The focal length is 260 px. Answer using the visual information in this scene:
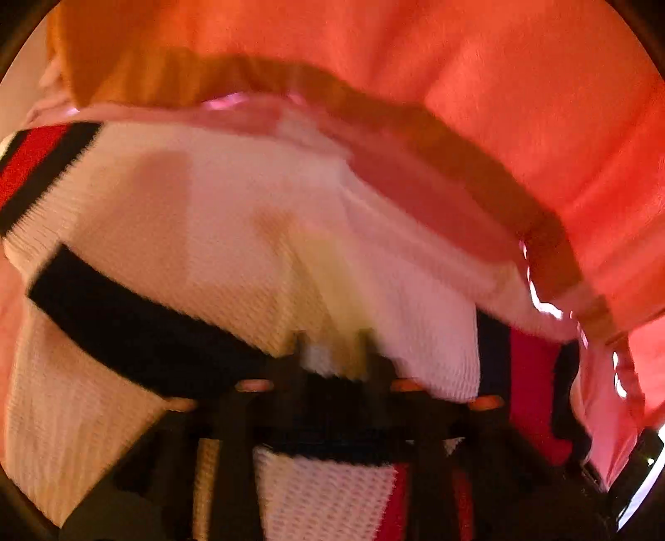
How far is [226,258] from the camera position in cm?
14.6

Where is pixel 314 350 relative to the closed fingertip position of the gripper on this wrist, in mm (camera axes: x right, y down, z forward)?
(-8, 7, 3)

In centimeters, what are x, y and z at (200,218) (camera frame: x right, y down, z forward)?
(-8.5, -3.6, 15.2)

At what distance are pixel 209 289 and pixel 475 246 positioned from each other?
0.253 metres

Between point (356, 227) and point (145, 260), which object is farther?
point (356, 227)

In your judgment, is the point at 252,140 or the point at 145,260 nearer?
the point at 145,260

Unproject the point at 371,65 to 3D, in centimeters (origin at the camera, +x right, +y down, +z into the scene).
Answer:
(3.5, -17.4, 16.1)

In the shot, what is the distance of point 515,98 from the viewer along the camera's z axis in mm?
141

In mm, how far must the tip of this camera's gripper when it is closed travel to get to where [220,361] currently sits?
57

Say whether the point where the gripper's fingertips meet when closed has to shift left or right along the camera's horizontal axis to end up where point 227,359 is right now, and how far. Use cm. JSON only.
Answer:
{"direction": "left", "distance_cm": 5.1}

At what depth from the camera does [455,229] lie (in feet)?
0.807

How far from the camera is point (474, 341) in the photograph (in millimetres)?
178

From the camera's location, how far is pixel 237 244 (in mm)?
153

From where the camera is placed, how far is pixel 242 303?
137 mm

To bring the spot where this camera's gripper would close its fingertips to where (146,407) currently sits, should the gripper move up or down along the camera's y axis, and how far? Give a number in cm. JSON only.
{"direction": "down", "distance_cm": 2.9}

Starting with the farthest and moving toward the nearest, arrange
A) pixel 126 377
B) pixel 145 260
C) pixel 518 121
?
pixel 518 121 > pixel 145 260 > pixel 126 377

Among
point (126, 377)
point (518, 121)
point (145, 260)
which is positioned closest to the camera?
point (126, 377)

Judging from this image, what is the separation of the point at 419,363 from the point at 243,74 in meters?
0.285

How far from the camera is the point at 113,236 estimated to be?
12.3cm

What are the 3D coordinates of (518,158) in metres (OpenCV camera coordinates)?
(0.193, -0.118, 0.193)

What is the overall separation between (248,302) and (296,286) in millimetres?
30

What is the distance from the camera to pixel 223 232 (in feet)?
0.502

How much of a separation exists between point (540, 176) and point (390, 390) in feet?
0.911

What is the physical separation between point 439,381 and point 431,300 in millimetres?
62

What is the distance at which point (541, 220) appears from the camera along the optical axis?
242mm

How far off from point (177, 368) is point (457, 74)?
11.22 inches

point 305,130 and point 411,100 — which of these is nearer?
point 411,100
